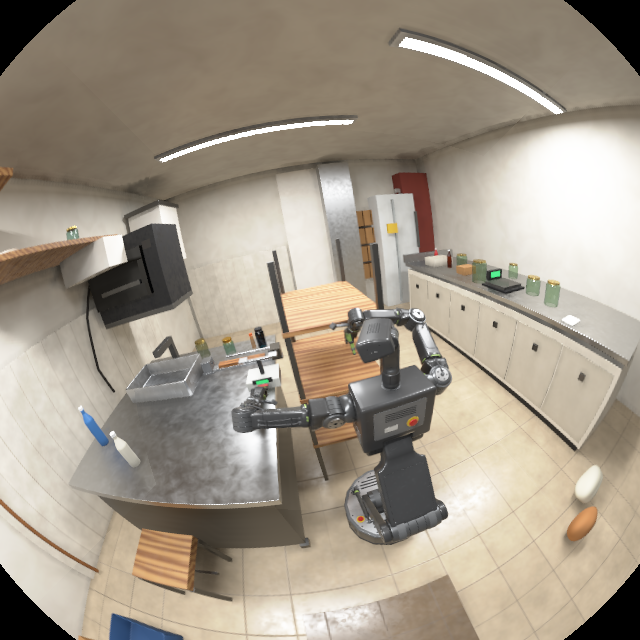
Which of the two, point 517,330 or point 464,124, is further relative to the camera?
point 464,124

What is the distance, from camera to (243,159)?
2927 mm

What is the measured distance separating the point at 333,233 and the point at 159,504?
4298 mm

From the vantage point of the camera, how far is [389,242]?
4.208 m

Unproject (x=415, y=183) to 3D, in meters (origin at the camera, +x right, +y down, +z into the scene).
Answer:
(1.873, -2.678, 3.984)

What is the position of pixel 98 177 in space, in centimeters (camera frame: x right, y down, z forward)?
(-245.5, -157.9, 153.7)

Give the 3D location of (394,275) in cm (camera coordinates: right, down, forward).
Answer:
(142.9, -85.4, 445.1)

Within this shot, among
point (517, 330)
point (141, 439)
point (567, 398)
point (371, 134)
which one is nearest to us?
point (141, 439)

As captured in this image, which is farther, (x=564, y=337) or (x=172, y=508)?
(x=564, y=337)

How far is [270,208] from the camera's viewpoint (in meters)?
4.106

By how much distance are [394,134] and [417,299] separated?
2579 mm

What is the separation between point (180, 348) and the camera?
373.0 centimetres

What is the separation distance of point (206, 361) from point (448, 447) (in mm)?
1993

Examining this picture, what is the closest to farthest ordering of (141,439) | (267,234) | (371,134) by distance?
1. (141,439)
2. (371,134)
3. (267,234)

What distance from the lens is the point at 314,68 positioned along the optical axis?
1.076 meters

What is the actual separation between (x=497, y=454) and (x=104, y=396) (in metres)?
3.584

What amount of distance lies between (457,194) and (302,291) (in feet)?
11.677

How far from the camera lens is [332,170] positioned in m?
3.730

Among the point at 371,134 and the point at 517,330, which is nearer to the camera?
the point at 517,330

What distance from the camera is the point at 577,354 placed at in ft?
3.464

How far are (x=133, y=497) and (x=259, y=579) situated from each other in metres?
0.950

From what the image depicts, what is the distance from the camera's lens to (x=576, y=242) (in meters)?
1.485

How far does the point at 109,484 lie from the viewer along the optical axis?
66.6cm
